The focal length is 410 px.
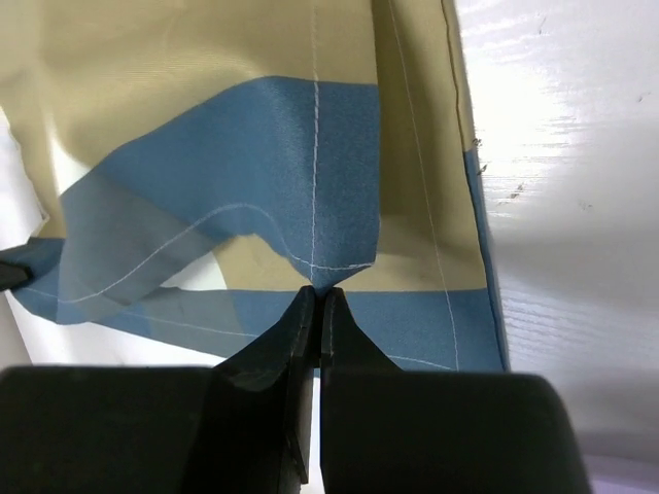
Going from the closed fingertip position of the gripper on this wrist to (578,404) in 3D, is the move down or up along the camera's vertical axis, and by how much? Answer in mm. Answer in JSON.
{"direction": "down", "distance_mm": 38}

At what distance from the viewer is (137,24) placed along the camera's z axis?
215 mm

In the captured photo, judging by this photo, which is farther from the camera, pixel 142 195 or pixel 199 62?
pixel 142 195

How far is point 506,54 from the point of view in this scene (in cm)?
12.4

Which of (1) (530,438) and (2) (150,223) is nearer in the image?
(1) (530,438)

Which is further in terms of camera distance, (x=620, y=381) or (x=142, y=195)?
(x=142, y=195)

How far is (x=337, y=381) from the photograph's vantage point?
33mm

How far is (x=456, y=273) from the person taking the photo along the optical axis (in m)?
0.157

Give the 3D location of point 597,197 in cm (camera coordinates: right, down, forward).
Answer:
(7.8, -1.4, 12.1)

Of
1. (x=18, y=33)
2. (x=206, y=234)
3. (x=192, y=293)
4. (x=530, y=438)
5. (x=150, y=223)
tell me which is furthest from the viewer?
(x=18, y=33)

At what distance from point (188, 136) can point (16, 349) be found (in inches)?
29.32

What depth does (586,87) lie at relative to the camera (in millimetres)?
115

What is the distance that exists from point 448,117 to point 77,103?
0.241 meters

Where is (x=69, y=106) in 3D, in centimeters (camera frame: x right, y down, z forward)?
(-17.7, -9.1, 26.3)

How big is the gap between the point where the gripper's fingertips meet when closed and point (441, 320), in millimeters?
54

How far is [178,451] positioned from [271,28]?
158mm

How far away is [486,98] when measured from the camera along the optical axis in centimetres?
13.1

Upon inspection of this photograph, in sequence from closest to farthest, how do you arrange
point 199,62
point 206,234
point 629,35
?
point 629,35, point 199,62, point 206,234

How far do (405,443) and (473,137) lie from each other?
12.6 centimetres

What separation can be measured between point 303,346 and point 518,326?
0.309 feet

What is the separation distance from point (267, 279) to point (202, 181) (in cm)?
6.4

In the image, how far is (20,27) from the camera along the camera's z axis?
311 mm

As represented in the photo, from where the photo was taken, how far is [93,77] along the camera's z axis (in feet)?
0.794

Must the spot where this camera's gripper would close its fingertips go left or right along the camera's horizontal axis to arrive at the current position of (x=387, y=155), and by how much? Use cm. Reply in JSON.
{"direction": "right", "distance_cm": 2.5}

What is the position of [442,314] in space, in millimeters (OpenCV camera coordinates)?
(43, 29, 167)

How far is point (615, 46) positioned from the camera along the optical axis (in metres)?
0.108

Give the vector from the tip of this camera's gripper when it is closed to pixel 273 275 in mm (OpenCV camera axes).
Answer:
(-30, -2, 75)
